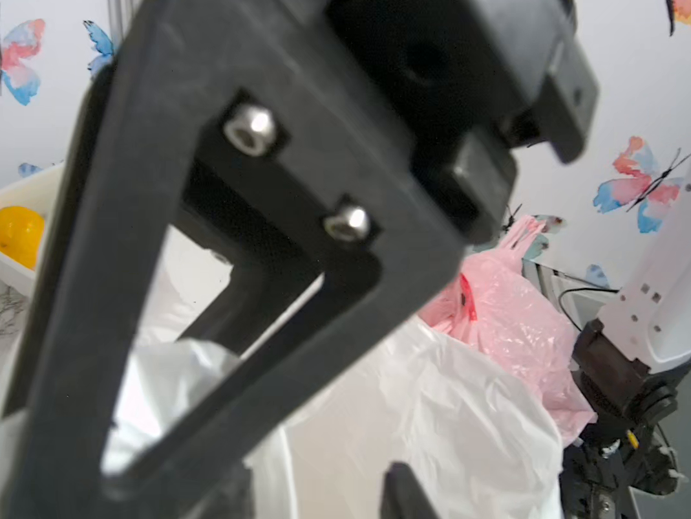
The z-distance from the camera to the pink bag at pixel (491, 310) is 0.402 meters.
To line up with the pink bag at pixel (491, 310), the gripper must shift right.
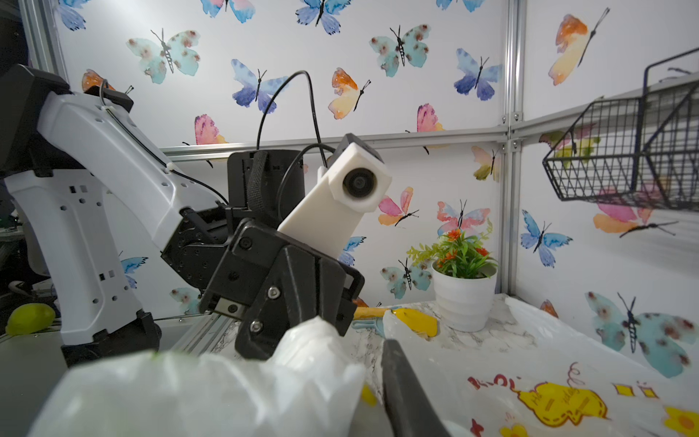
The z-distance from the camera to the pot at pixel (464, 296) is 0.475 meters.
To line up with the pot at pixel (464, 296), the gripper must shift right.
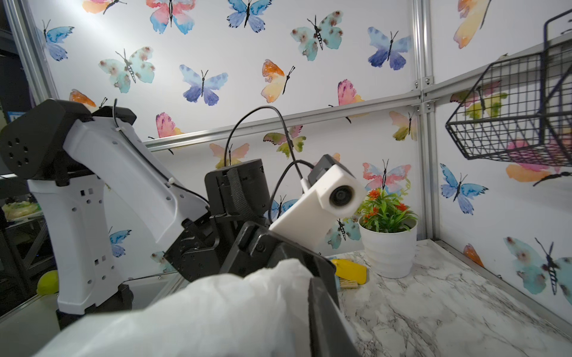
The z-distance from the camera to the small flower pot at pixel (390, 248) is 0.433 meters.
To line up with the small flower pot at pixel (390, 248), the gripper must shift right.
